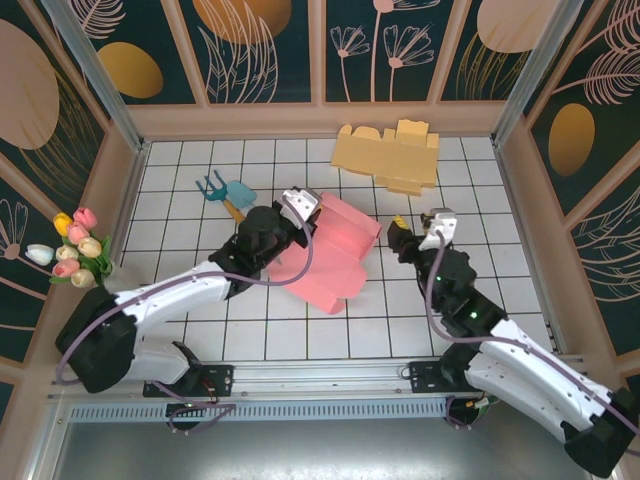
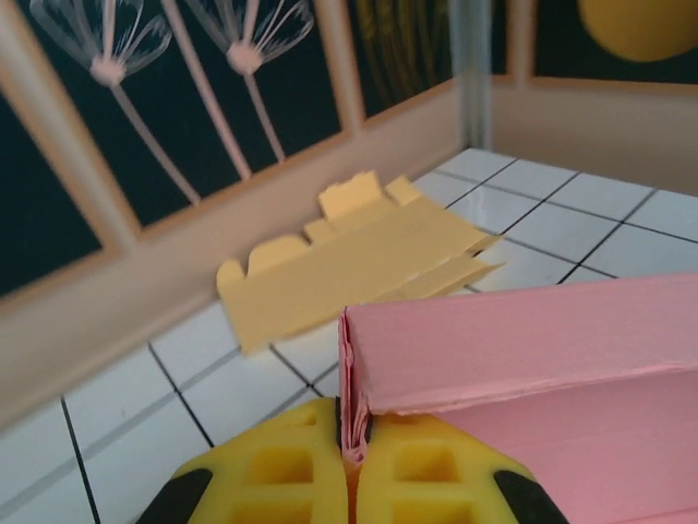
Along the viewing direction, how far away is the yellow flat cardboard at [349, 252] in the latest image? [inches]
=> 22.4 inches
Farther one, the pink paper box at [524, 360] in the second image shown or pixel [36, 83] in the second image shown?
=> pixel [36, 83] in the second image shown
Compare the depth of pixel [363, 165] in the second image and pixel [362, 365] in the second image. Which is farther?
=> pixel [363, 165] in the second image
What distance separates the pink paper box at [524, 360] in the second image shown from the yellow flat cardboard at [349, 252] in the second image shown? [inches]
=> 19.3 inches
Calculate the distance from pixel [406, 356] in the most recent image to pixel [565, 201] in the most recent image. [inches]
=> 22.4 inches
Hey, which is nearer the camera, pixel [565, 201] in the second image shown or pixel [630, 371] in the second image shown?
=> pixel [630, 371] in the second image shown
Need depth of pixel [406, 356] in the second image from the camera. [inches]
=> 3.3 inches
